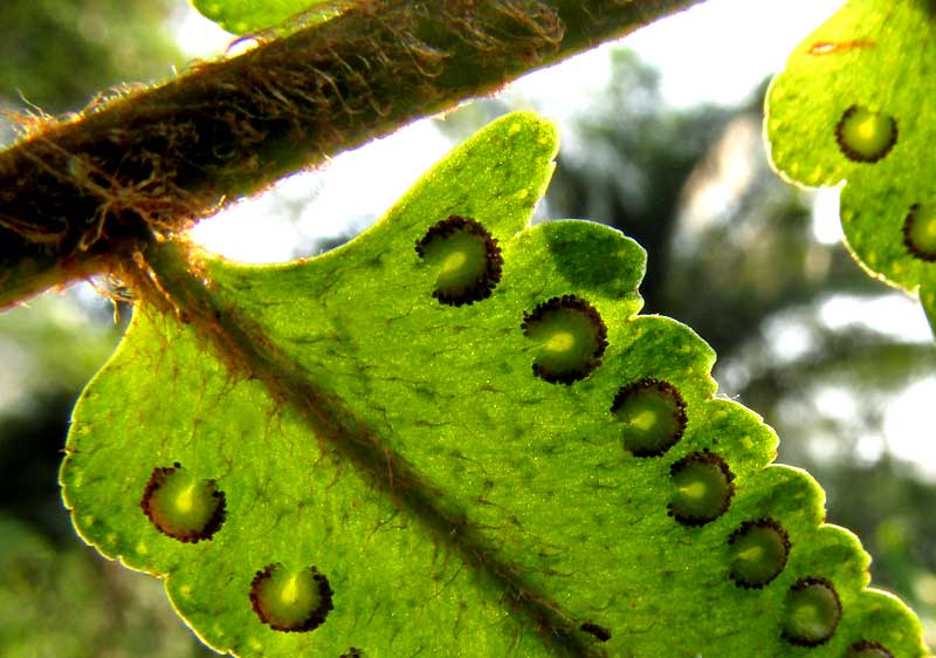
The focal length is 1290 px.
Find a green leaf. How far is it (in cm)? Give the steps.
Location: (459, 453)
Edges: (96, 383), (903, 605)
Apparent span = √((903 - 96)² + (605 - 383)²) = 837 px
Real span ≈ 1.4 cm
Distance = focal length × real span / apparent span = 1290 × 1.4 / 837 = 2.2 cm
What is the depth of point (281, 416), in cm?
2.2
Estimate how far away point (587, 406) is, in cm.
2.2
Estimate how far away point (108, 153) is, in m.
0.021
